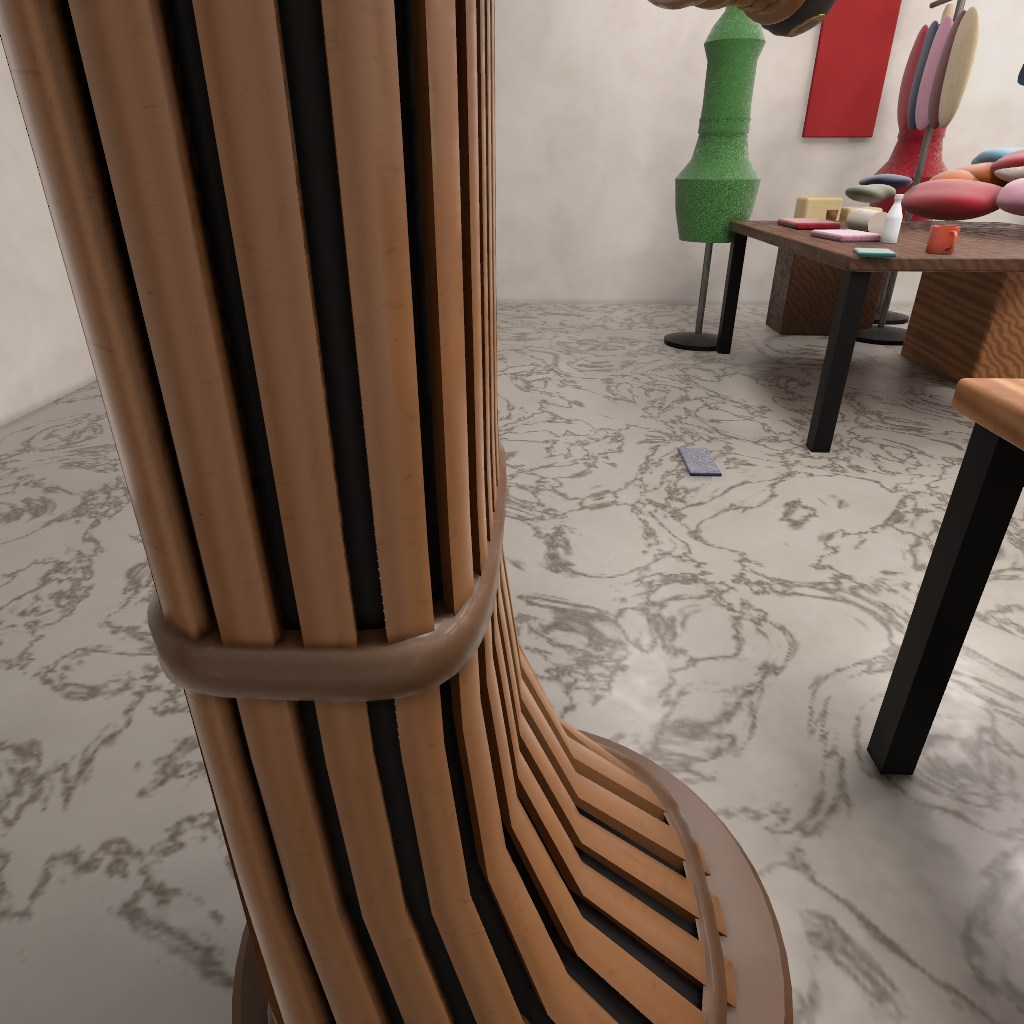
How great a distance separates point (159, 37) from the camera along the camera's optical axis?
247mm

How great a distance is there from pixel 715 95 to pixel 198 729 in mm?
4201

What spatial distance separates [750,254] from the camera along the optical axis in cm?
535.0

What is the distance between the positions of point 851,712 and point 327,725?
4.410ft

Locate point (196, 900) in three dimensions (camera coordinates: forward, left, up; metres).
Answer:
(1.053, 0.494, -0.608)

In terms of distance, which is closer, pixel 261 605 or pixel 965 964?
pixel 261 605

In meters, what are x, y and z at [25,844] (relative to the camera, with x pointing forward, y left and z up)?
(1.140, 0.824, -0.563)

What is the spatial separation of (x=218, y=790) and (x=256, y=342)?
0.306 meters

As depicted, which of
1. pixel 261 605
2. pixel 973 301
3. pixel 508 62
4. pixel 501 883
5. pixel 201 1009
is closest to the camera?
pixel 261 605

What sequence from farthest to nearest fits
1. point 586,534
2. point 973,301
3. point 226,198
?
point 973,301 > point 586,534 > point 226,198

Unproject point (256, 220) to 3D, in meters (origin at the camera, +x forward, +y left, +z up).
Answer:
(0.269, 0.102, 0.117)

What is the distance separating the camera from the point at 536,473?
2509 millimetres

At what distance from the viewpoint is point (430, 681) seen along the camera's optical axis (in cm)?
38.2

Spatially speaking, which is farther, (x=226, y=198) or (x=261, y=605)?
(x=261, y=605)

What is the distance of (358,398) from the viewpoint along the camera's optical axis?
329 millimetres

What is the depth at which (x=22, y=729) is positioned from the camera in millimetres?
1372

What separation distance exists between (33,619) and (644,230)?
4.917 m

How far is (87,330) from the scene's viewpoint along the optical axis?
0.309m

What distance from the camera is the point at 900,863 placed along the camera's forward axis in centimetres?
110.9

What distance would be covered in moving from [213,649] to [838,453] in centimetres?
275.7

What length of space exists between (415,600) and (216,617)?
106 millimetres

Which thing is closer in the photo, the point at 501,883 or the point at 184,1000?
the point at 501,883

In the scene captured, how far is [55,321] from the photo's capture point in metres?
3.286
